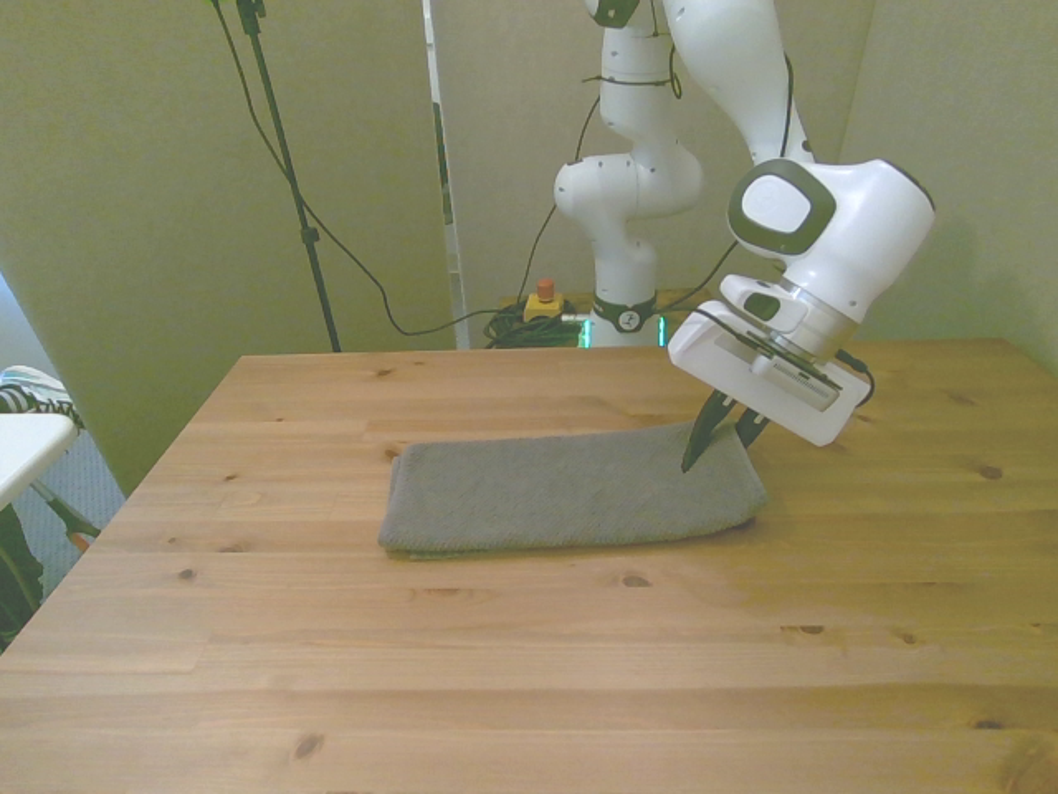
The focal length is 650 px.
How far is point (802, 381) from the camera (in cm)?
65.3
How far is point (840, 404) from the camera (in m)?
0.657
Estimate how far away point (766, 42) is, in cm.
68.1
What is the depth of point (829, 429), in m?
0.667
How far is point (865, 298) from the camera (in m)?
0.598
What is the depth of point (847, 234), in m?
0.585
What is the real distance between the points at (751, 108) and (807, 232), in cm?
22.3
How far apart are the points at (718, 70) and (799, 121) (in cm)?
11.2
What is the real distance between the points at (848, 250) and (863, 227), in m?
0.022
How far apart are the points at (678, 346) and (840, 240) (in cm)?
17.1
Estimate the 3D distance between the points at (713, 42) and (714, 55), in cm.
1.3
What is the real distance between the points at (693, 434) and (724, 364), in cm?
8.9
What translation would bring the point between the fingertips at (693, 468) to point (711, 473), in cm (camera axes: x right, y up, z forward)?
1.7, -0.4, -1.1
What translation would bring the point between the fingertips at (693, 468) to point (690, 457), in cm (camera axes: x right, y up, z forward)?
-0.8, 1.4, -1.7
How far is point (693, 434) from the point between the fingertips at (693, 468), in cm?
4.2
